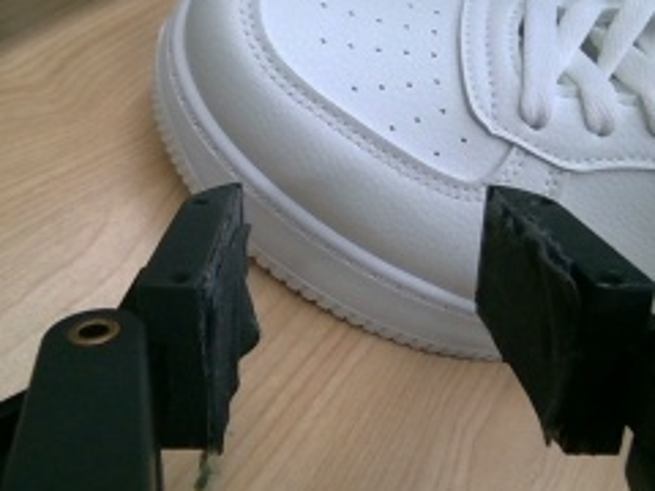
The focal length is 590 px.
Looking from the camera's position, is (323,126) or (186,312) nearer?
(186,312)

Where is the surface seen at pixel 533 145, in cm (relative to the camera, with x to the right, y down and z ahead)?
(5.0, -2.4, 14.6)

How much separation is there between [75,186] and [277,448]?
91mm

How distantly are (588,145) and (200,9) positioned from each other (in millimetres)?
102

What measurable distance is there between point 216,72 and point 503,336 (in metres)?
0.092

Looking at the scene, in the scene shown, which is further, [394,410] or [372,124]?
[394,410]

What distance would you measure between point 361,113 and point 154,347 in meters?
0.086

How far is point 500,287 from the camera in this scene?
98mm

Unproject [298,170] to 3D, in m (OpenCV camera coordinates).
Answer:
(-0.007, -0.018, 0.144)

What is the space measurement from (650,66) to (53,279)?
0.529ft

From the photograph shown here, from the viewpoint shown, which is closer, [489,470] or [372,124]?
[372,124]

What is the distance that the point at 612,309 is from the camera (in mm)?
74

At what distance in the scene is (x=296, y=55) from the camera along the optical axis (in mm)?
142

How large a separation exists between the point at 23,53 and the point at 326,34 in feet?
0.323

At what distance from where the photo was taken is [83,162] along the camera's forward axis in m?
0.168

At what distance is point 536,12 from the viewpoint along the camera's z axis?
0.157 metres

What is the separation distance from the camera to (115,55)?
189mm

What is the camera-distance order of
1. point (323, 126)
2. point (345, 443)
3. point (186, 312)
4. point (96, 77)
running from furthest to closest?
point (96, 77) → point (345, 443) → point (323, 126) → point (186, 312)

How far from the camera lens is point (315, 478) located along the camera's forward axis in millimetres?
154

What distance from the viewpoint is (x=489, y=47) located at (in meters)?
0.151

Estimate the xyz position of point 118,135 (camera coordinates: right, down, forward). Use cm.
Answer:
(-6.3, -3.4, 17.6)

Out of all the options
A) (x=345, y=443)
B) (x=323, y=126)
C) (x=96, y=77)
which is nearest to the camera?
(x=323, y=126)

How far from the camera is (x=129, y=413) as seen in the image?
5.9 centimetres
